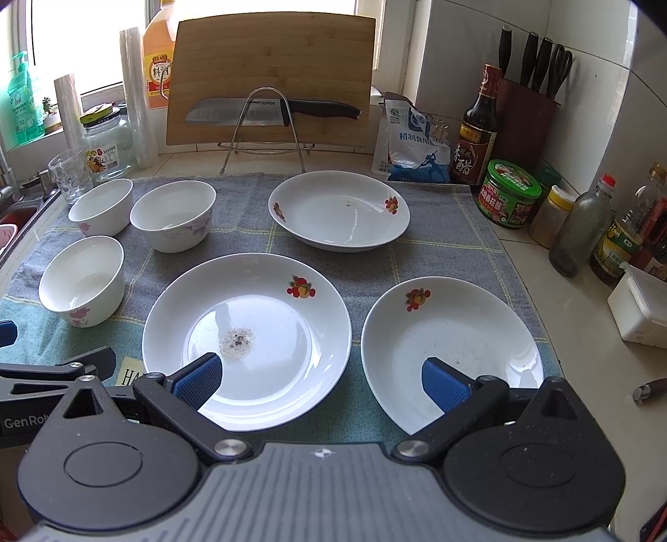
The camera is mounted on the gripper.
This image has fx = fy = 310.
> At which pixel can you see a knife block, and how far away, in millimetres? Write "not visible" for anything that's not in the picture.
(x=527, y=116), 399mm
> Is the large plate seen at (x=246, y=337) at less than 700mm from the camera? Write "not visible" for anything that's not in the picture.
Yes
